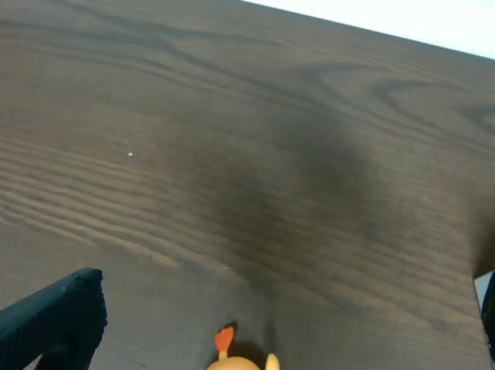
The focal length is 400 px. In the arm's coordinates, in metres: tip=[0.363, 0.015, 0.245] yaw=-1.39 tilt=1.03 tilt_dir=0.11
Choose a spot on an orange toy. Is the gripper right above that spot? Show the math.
Orange toy: pixel (225, 341)
Where the gripper would land: (248, 367)
Gap right in the image ≈ -0.019 m
Gap up in the image ≈ 0.018 m
Image right, in the arm's axes = (cos(yaw), sin(yaw)) = (cos(-1.39), sin(-1.39)) = (0.180, -0.984)
Image up, in the arm's axes = (-sin(yaw), cos(yaw)) = (0.984, 0.180)
Move = gap right × image right + gap up × image up = -0.019 × (0.180, -0.984) + 0.018 × (0.984, 0.180) = (0.014, 0.022) m
Goal = tip + move = (0.363, 0.015) + (0.014, 0.022) = (0.377, 0.037) m
Length of the move = √(0.014² + 0.022²) = 0.026 m
Lined up (within 0.02 m)? 0.026 ≥ 0.02, so no
